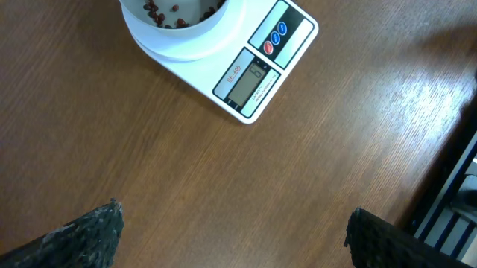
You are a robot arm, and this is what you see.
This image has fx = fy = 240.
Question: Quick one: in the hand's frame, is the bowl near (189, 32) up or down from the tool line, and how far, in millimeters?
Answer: The up/down move of the end effector in its own frame that lines it up with the bowl near (189, 32) is 57 millimeters up.

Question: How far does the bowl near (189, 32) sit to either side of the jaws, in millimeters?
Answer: The lateral shift required before the jaws line up with the bowl near (189, 32) is 50 millimeters left.

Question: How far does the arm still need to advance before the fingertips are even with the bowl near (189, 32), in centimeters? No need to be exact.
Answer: The fingertips would draw level with the bowl near (189, 32) after a forward move of 20 centimeters.

